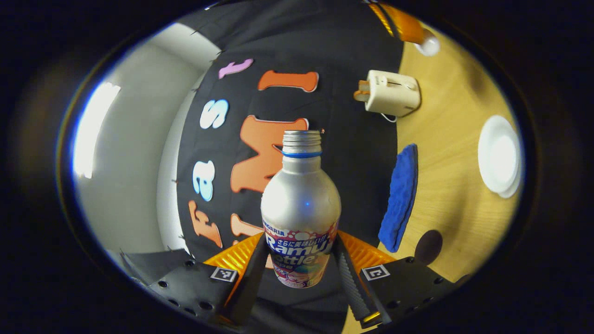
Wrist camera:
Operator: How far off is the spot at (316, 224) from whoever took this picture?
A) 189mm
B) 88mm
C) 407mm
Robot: B
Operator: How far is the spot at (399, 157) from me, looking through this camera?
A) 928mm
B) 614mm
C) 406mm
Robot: C
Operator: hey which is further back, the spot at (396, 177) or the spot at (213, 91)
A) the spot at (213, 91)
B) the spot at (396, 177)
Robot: A
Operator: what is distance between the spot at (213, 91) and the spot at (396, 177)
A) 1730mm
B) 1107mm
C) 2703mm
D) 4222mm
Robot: B
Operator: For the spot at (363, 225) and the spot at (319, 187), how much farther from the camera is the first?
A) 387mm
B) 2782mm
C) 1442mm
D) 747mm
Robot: A
